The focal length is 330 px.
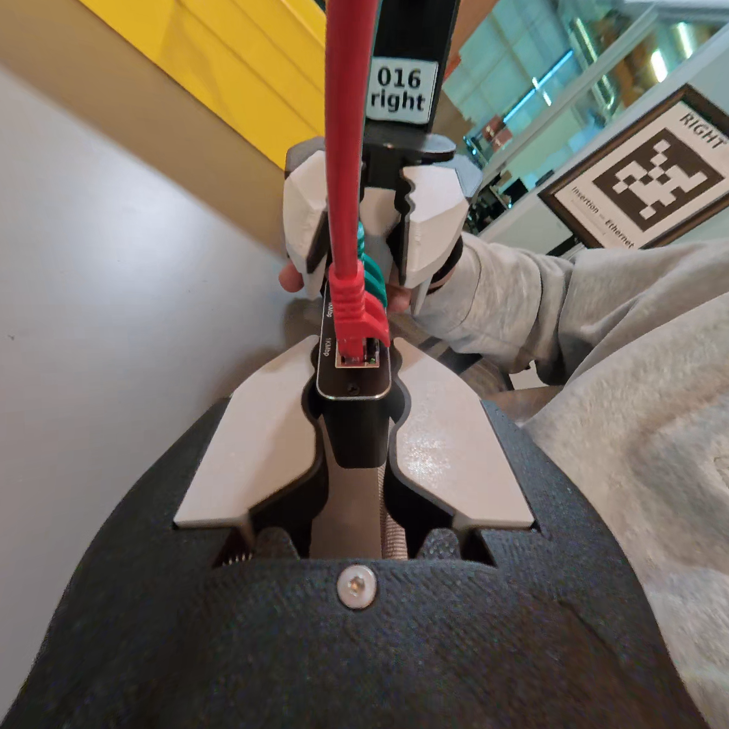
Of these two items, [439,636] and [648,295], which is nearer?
[439,636]

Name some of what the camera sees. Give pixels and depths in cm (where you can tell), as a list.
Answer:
- yellow bin (209, 53): 25.9 cm
- grey sleeve (563, 311): 36.7 cm
- red cord (343, 142)
- switch (354, 389): 8.9 cm
- green cord (369, 269)

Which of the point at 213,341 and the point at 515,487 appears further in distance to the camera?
the point at 213,341

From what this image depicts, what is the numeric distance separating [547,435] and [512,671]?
0.908 feet

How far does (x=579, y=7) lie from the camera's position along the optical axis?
3861 mm

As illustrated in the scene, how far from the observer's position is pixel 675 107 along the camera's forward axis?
2.113 feet

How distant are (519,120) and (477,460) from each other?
20.785ft

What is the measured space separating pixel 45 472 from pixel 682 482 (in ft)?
1.077

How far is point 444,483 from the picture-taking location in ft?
0.230

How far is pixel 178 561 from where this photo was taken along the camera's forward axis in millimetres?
57

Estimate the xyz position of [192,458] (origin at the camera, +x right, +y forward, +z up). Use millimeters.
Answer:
(-40, 75, -22)

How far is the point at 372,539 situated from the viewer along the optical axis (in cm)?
17.1

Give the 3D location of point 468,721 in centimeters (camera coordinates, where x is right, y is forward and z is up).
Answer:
(1.2, 3.8, -4.2)

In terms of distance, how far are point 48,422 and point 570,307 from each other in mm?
423

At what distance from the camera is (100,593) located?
5.3cm

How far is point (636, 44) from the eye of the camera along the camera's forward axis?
274.6cm

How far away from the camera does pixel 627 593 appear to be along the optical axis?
5.3 centimetres

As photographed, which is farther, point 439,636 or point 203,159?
point 203,159
